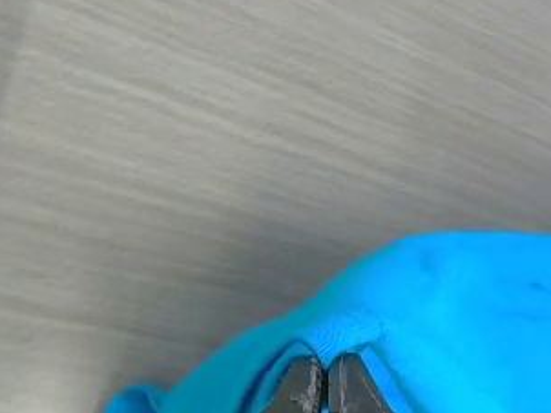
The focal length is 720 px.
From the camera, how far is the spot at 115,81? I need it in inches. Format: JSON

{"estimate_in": 18.6}

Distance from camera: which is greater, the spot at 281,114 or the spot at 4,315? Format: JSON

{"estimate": "spot at 281,114"}

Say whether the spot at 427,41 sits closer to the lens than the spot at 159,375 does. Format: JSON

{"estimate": false}

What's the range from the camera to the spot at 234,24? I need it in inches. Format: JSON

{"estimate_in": 20.3}

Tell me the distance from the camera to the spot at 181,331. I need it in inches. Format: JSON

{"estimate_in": 17.9}

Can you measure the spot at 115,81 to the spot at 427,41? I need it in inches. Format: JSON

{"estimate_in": 10.1}

